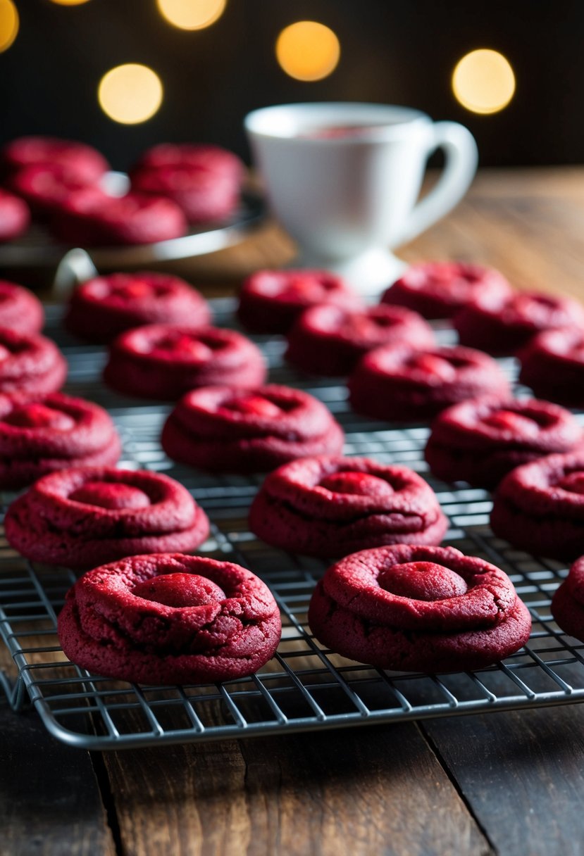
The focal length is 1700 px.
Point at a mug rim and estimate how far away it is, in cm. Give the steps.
Position in the image: (332, 110)
Opposite edges: (243, 122), (430, 120)
Size in the image = sqrt((430 - 243)^2 + (122 - 120)^2) = 187 px
Physical size ≈ 9.0 cm
Depth = focal length * physical size / size in the image = 1700 * 9.0 / 187 = 81.8 cm
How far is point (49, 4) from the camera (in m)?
0.96
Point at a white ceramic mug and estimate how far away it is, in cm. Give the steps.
Position in the image: (356, 181)
Opposite edges: (257, 165), (463, 194)
Size in the image = sqrt((463 - 257)^2 + (194 - 165)^2) = 208 px
Physical size ≈ 9.7 cm
Depth = focal length * physical size / size in the image = 1700 * 9.7 / 208 = 79.3 cm
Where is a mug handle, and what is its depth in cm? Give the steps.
Position in the image: (448, 179)
Opposite edges: (404, 243), (467, 129)
Size in the image = sqrt((467 - 404)^2 + (243 - 129)^2) = 130 px
Physical size ≈ 6.4 cm
Depth = focal length * physical size / size in the image = 1700 * 6.4 / 130 = 83.7 cm
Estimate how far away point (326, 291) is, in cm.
74.8
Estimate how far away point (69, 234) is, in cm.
78.6
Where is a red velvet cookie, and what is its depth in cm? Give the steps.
Position in the image: (170, 619)
Opposite edges: (59, 619), (280, 621)
Size in the image = sqrt((280 - 59)^2 + (621 - 619)^2) = 221 px
Physical size ≈ 6.7 cm
Depth = focal length * physical size / size in the image = 1700 * 6.7 / 221 = 51.5 cm
